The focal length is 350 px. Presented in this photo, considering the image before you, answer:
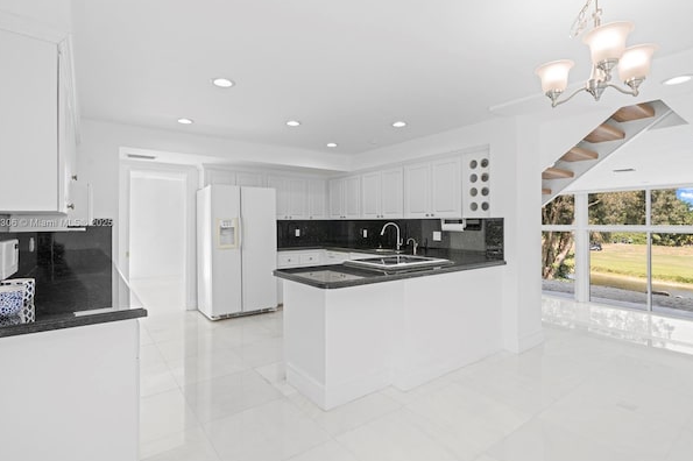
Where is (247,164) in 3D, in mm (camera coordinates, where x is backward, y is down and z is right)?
(-4966, -938, -1413)

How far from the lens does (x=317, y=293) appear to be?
8.39ft

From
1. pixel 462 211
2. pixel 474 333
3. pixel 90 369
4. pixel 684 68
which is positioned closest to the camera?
pixel 90 369

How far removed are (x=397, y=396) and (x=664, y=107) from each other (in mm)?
3726

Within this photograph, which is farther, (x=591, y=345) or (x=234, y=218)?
(x=234, y=218)

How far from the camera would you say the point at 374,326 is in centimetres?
276

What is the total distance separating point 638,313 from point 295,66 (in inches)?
229

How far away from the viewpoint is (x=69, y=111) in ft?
6.82

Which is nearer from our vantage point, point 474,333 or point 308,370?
point 308,370

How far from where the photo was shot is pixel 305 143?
4.83 m

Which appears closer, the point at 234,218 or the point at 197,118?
the point at 197,118

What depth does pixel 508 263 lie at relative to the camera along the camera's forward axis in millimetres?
3698

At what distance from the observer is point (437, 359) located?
3.07 metres

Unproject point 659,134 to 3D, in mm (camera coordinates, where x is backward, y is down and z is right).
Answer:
(-3805, -1017, 3302)

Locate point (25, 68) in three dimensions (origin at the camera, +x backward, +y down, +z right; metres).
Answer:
(-1.37, -0.65, -1.29)

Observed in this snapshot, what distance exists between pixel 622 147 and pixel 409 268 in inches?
124

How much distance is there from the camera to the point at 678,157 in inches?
179

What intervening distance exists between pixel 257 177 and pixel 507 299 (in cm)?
385

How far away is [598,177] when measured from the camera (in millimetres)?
5541

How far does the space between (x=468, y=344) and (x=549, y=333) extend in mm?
1503

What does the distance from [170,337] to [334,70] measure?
11.2 feet

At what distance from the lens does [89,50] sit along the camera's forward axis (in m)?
2.17

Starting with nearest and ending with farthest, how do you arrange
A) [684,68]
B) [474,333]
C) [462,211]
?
[684,68] < [474,333] < [462,211]
